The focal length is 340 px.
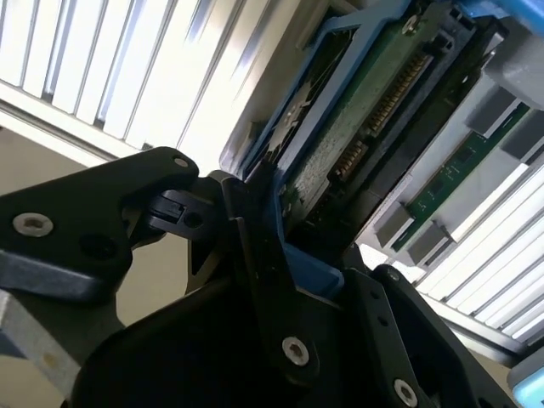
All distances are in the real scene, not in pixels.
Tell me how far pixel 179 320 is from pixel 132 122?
0.769 ft

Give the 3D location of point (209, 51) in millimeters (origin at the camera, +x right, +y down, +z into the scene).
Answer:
(-43, -107, 237)

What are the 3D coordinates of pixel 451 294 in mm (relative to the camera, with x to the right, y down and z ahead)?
(181, 92, 335)

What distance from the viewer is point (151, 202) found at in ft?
0.34

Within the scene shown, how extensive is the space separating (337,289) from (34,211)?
84mm

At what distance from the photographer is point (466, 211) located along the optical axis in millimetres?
281

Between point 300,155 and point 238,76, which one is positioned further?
point 238,76

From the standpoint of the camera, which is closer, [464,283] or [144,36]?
[144,36]

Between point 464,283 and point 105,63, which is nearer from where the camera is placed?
point 105,63

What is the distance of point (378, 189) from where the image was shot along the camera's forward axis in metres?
0.11

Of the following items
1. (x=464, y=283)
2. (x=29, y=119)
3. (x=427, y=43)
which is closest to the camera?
(x=427, y=43)

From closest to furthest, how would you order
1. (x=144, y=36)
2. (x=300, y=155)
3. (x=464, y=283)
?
(x=300, y=155)
(x=144, y=36)
(x=464, y=283)

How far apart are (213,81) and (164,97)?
1.61 inches

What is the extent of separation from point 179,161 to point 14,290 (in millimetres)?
60

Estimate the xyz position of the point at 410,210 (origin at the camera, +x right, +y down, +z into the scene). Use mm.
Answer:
(114, 7, 276)

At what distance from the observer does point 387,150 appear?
11.0 centimetres

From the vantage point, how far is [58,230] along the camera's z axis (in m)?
0.07

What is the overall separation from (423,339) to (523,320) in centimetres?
34.2

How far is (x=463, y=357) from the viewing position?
90 millimetres

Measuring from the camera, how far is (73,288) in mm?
63

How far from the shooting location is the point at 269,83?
0.24m

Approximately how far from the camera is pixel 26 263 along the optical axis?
2.36 inches

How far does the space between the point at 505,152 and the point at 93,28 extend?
317 millimetres
